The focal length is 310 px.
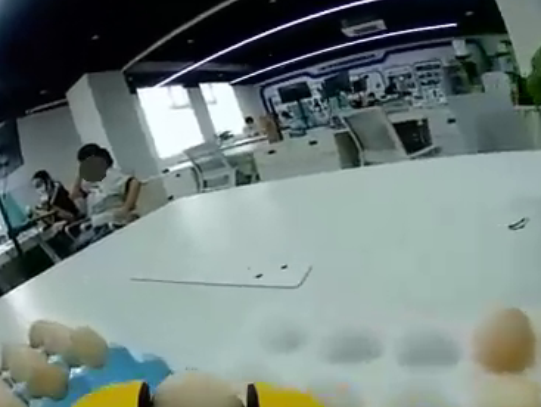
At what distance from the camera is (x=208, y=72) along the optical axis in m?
5.66

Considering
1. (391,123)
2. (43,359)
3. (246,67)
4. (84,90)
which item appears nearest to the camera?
(43,359)

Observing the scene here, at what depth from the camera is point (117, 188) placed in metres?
2.04

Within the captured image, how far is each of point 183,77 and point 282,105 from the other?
1.94 meters

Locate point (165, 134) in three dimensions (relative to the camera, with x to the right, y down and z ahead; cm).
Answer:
(-180.8, -125.7, 523.1)

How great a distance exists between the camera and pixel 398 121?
88.93 inches

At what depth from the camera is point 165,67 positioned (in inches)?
193.33

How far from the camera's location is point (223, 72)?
5.83 m

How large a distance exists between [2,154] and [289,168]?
225.8cm

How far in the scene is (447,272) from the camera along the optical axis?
27.6 centimetres

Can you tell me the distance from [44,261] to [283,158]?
212.1 cm

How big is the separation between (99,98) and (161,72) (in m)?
1.56

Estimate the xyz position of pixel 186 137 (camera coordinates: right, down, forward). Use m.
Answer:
(-1.503, -1.235, 5.513)

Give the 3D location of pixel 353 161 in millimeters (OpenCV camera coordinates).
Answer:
(714, -364, 2592)

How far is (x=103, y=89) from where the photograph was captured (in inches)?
153.23

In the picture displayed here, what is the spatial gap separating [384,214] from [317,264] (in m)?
0.17

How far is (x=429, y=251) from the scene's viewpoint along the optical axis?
1.065ft

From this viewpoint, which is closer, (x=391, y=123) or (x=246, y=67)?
(x=391, y=123)

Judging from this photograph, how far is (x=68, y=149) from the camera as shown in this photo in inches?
163.75

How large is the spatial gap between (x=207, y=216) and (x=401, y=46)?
605.2 centimetres

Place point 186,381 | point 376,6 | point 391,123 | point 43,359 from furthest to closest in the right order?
1. point 376,6
2. point 391,123
3. point 43,359
4. point 186,381

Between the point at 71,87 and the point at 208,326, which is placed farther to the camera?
the point at 71,87

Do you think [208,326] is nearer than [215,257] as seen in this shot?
Yes
